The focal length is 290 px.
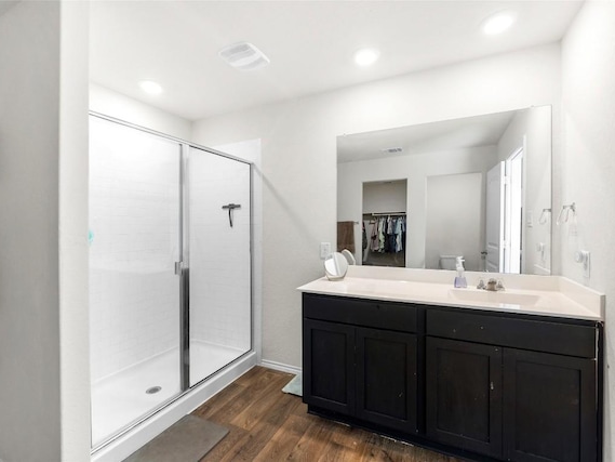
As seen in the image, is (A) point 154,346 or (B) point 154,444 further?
(A) point 154,346

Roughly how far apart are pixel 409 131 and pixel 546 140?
0.86 m

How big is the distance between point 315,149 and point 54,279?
196 cm

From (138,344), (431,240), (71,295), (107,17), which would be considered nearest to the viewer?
(71,295)

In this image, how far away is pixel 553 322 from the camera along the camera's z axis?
4.61 ft

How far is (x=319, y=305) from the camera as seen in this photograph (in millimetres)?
1956

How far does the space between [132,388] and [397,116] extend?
2.98 metres

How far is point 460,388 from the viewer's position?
158 centimetres

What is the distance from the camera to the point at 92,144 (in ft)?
7.68

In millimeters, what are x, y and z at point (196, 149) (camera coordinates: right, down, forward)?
(-937, -684, 2475)

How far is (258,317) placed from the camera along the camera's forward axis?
282 centimetres

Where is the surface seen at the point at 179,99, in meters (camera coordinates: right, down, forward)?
(-1.15, -1.19, 2.65)

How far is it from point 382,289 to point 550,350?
0.89m

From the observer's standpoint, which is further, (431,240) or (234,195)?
(234,195)

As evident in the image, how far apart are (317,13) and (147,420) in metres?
2.61

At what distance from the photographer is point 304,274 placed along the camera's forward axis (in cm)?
261

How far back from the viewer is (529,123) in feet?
6.27

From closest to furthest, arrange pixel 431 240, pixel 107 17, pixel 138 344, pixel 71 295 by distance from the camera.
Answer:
pixel 71 295 → pixel 107 17 → pixel 431 240 → pixel 138 344

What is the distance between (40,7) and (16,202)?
90 centimetres

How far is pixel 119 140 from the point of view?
8.32 ft

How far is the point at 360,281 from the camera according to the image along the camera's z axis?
227 cm

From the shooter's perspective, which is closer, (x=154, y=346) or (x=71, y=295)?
(x=71, y=295)

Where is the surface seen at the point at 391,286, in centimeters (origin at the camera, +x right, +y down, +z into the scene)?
(60, 39, 208)
